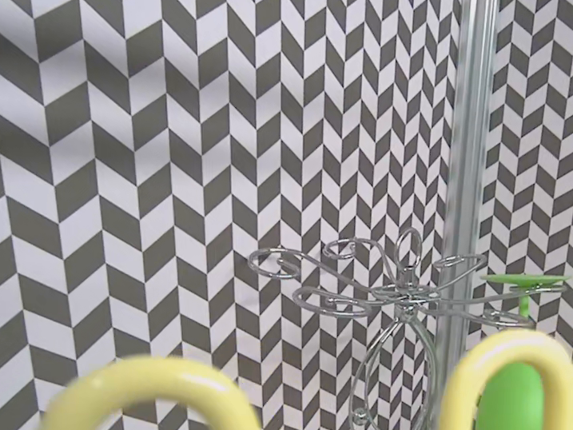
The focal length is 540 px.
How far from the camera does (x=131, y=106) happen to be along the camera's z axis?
361 mm

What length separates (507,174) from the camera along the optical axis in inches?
23.27

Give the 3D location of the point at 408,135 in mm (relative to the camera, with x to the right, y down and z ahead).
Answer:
(127, -70, 548)

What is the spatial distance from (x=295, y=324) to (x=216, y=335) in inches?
3.23

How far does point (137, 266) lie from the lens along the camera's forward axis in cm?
37.1

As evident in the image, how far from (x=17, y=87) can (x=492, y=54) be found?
0.46 meters

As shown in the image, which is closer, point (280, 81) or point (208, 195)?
point (208, 195)

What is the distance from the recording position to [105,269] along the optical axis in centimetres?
35.8

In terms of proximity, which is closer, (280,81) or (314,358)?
(280,81)

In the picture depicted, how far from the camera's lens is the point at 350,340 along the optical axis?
0.53 meters

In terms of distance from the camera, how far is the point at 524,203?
58.0 centimetres

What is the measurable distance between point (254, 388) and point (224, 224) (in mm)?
135

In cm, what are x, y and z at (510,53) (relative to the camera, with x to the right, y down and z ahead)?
(24.3, -15.8, 58.3)

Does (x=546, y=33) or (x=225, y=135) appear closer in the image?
(x=225, y=135)

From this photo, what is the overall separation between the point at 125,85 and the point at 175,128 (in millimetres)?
37

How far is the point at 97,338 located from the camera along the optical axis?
1.171 ft

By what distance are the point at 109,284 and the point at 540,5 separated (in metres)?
0.48

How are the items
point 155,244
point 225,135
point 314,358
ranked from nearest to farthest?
point 155,244 → point 225,135 → point 314,358

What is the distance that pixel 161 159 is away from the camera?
1.232 feet

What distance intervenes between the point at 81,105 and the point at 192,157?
2.83 inches

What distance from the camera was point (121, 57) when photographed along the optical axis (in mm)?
356

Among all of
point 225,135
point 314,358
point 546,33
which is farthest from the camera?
point 546,33

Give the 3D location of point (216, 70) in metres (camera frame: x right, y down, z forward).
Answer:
(-0.040, -0.083, 0.396)
